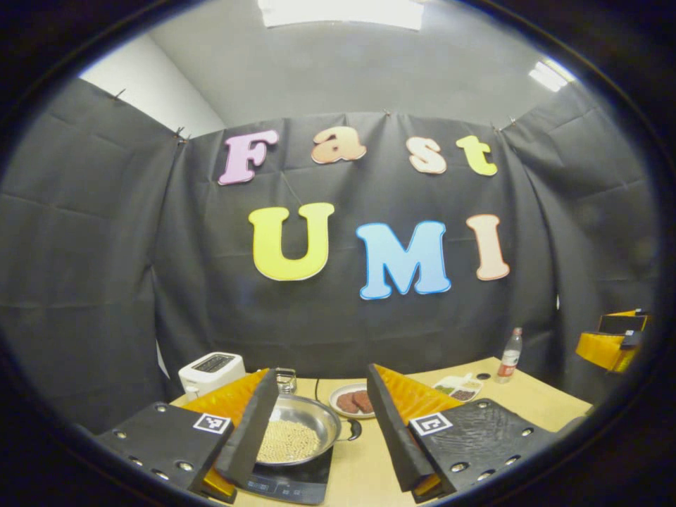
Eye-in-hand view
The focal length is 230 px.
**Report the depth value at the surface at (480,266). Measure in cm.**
approx. 84.9 centimetres

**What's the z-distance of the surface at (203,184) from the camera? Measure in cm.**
approx. 96.6 centimetres

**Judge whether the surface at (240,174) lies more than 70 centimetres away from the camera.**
yep

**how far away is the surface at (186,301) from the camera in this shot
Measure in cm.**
approx. 82.1 centimetres

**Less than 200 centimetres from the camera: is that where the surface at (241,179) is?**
yep

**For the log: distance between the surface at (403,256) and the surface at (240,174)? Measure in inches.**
approx. 34.6 inches

